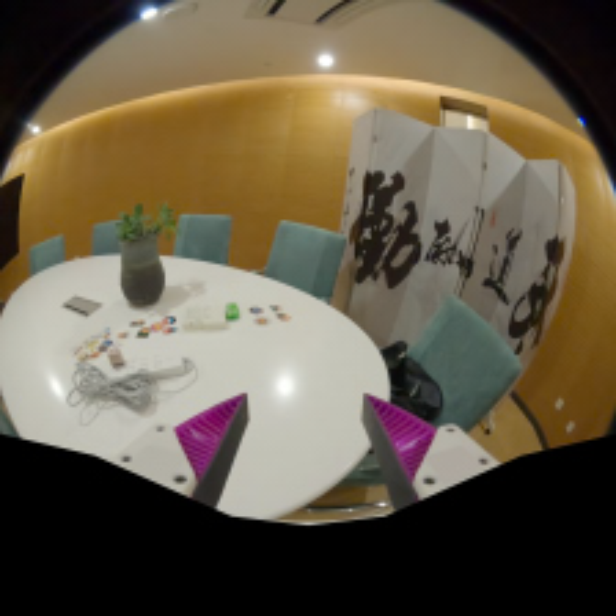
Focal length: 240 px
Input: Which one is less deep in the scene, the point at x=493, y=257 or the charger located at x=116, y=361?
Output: The charger located at x=116, y=361 is in front.
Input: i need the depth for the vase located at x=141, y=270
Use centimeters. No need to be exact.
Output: About 72 cm from the camera.
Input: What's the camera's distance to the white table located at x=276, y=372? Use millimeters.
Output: The white table located at x=276, y=372 sits about 627 mm away.
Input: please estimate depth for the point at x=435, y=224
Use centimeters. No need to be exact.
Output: Roughly 130 cm.
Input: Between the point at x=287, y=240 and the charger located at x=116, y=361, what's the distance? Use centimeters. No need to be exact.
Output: Approximately 125 cm.
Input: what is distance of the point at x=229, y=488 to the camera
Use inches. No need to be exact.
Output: Depth: 13 in.
